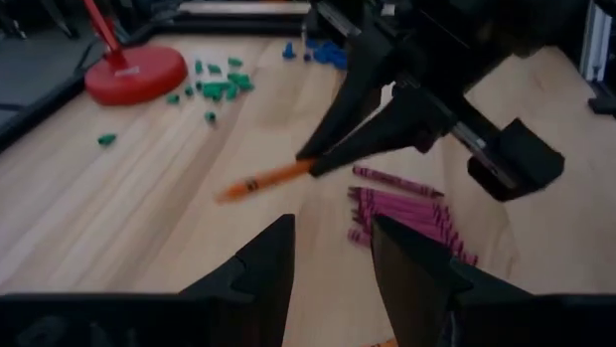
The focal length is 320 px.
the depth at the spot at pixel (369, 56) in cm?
Roughly 18.4 cm.
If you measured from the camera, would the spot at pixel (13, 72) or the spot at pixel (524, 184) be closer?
The spot at pixel (524, 184).
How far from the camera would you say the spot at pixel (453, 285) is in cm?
Roughly 6.1 cm.
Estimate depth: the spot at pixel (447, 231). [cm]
Roughly 27.1 cm.
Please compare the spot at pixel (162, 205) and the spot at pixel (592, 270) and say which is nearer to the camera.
The spot at pixel (592, 270).
